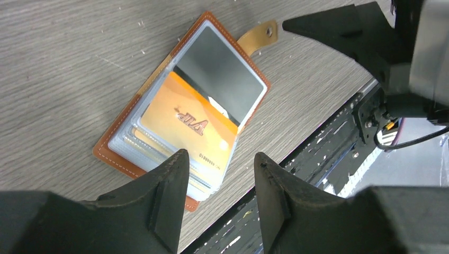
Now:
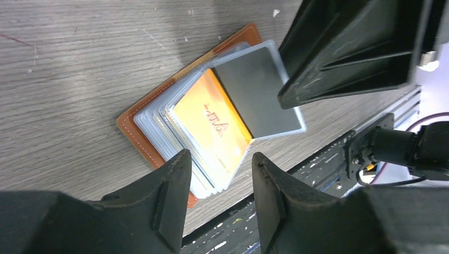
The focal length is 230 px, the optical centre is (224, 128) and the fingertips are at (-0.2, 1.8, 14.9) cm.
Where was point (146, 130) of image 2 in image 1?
[123, 153]
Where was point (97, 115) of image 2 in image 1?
[73, 149]
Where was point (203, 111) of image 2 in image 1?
[175, 115]
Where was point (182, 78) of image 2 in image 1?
[147, 91]
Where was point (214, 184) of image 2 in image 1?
[209, 185]
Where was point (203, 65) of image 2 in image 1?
[163, 71]
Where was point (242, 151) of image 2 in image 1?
[229, 143]
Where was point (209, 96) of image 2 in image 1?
[177, 98]
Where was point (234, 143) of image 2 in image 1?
[218, 137]
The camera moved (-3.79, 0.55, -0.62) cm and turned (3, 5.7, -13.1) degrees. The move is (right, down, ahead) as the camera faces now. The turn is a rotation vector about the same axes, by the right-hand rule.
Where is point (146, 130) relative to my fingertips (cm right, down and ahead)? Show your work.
Match in image 1: (123, 153)
Lens distortion: small
Without the rotation = (123, 153) rotated by (-3, -5.7, 13.1) degrees = (89, 139)
Parallax in x = 89 - 146 = -57 px
Pixels from centre = 89 - 224 = -135 px
Depth = (focal length × move right - pixels from centre × move ahead) / parallax = (230 × (-3.79) - (-135) × (-0.62)) / (-57) = (-871.7 - 83.7) / (-57) = -955.4 / (-57) = 16.8 cm
Right of the camera = (x - centre x) × depth / focal length = (146 - 224) × 16.8 / 230 = -5.7 cm
Down from the camera = (y - centre y) × depth / focal length = (130 - 128) × 16.8 / 230 = 0.1 cm
From the fingertips = (right, down, depth) - fingertips = (-5.7, 0.1, 16.8) - (-0.2, 1.8, 14.9) = (-5.5, -1.7, 1.9) cm
Between the fingers? no
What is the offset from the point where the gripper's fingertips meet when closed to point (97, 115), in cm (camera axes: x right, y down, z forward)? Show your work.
Match in image 1: (73, 149)
Lens distortion: small
Without the rotation = (73, 149) rotated by (-3, -5.7, 13.1) degrees = (35, 123)
Parallax in x = 35 - 97 = -62 px
Pixels from centre = 35 - 224 = -189 px
Depth = (focal length × move right - pixels from centre × move ahead) / parallax = (230 × (-3.79) - (-189) × (-0.62)) / (-62) = (-871.7 - 117.18) / (-62) = -988.88 / (-62) = 15.9 cm
Right of the camera = (x - centre x) × depth / focal length = (97 - 224) × 15.9 / 230 = -8.8 cm
Down from the camera = (y - centre y) × depth / focal length = (115 - 128) × 15.9 / 230 = -0.9 cm
From the fingertips = (right, down, depth) - fingertips = (-8.8, -0.9, 15.9) - (-0.2, 1.8, 14.9) = (-8.6, -2.7, 1.0) cm
Between the fingers? no
